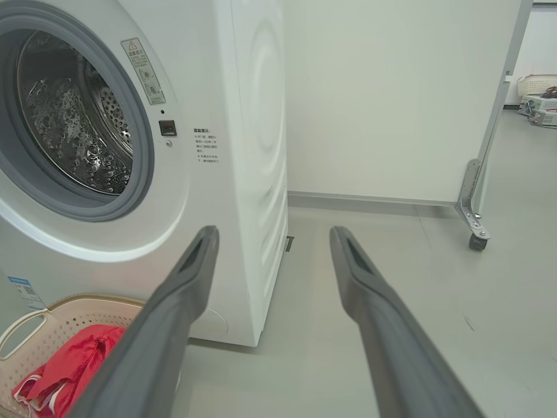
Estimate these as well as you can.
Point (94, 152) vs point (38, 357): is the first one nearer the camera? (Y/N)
N
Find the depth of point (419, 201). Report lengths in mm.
1047
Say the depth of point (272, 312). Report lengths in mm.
705
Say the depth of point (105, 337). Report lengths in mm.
473
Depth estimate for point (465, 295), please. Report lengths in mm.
743
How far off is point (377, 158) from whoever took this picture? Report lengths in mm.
998
